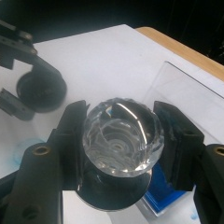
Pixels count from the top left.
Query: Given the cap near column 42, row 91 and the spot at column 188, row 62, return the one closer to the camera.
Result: The cap near column 42, row 91
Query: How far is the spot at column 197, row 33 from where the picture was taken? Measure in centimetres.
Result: 143.2 cm
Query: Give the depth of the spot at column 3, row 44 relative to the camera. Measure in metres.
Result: 0.220 m
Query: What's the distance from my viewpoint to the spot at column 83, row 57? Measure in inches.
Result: 17.8 in
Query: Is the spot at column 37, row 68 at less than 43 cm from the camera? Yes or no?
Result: Yes
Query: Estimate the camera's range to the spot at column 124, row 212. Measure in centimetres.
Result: 22.2 cm
